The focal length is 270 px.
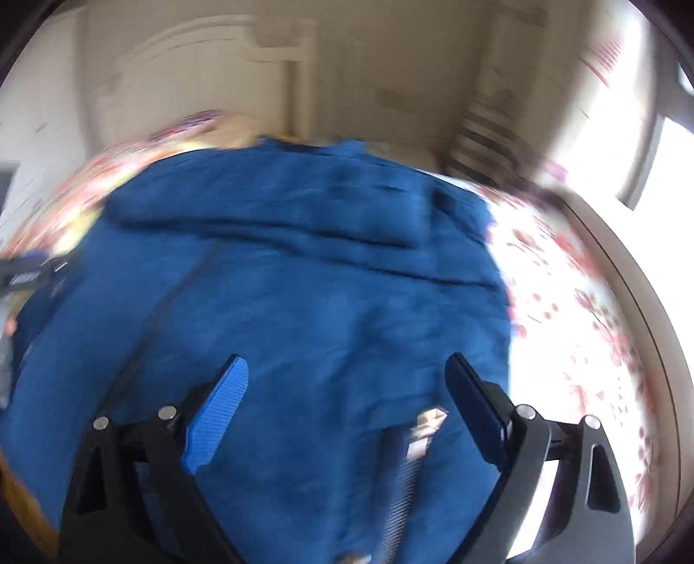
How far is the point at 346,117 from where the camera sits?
99.2 centimetres

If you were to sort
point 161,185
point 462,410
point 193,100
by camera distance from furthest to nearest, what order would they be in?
point 193,100 > point 161,185 > point 462,410

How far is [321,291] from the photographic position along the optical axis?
0.629 ft

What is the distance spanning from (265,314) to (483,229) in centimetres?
22.7

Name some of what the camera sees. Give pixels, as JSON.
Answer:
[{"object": "bright window", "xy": [663, 165]}]

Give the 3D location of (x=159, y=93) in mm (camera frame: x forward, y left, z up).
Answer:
(898, 1008, 1034)

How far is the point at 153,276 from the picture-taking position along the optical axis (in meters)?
0.199

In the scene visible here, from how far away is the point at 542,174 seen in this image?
14.99 inches

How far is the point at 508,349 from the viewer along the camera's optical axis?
16.9 cm

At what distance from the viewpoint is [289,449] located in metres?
0.117

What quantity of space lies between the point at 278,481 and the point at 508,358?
16.9 cm

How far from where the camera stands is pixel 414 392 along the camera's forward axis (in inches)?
5.74

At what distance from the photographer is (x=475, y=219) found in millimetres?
255

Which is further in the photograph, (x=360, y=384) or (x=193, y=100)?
(x=193, y=100)

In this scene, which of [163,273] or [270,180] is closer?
[163,273]

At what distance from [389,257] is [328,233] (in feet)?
0.182

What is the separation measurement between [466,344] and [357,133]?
1.109m

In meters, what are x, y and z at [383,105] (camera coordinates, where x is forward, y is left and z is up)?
(0.932, -0.156, 0.750)
